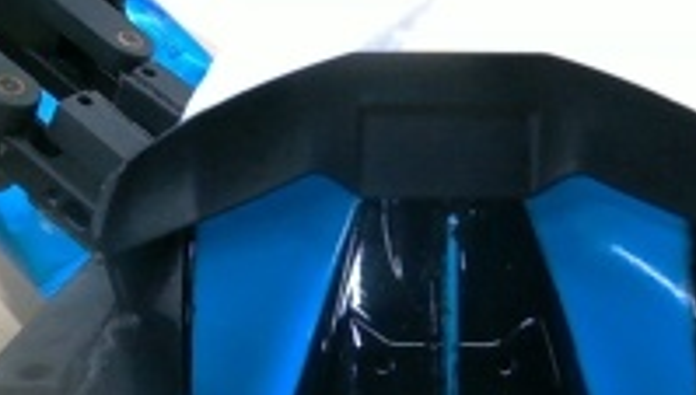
what is distance of the surface at x=491, y=82 to the camera
Answer:
The surface at x=491, y=82 sits about 7.1 centimetres away.
Depth of the surface at x=407, y=166 from the viewer?
Answer:
Roughly 7.3 centimetres.
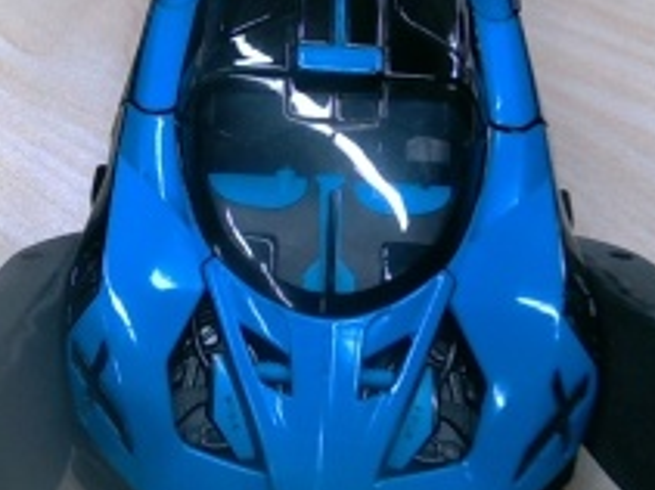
what is distance of the surface at x=178, y=4 to the camera
Answer:
The surface at x=178, y=4 sits about 9.4 centimetres away.
Depth of the surface at x=637, y=451 from the viewer?
Answer:
Roughly 7.6 centimetres.
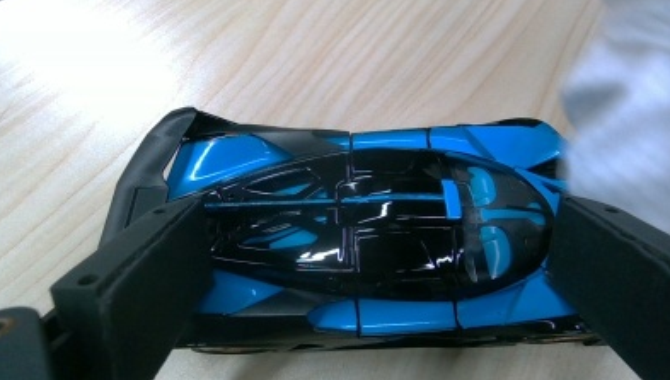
what is distance of the surface at x=461, y=115 to the camera
Answer:
The surface at x=461, y=115 sits about 15.3 centimetres away.
Depth of the surface at x=309, y=84 from the viewer?
Answer:
Roughly 16.3 centimetres.
